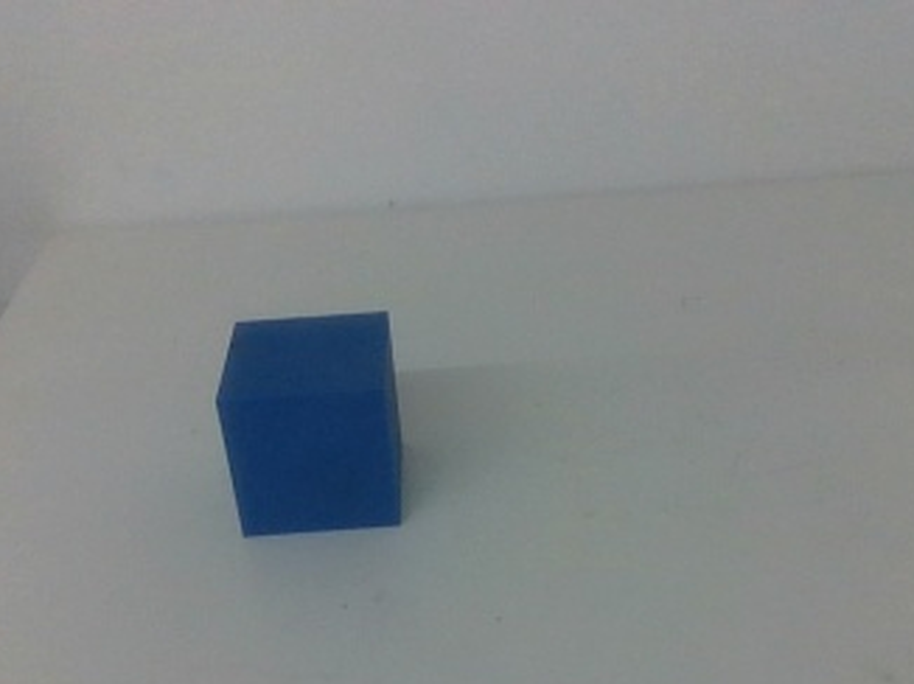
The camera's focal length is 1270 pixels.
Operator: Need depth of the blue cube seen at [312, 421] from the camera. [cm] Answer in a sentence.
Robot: Looking through the camera, the blue cube seen at [312, 421] is about 37.2 centimetres away.
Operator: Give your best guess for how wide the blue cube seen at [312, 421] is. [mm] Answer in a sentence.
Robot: To fit around the blue cube seen at [312, 421], the fingers should spread 53 millimetres.
